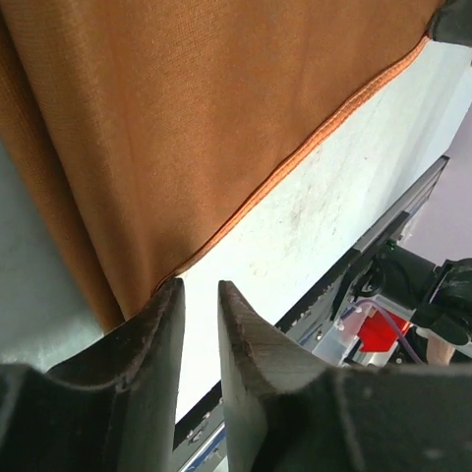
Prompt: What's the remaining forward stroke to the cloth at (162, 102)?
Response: 0.8 cm.

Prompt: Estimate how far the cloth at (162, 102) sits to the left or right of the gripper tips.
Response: Left: 0.7 cm.

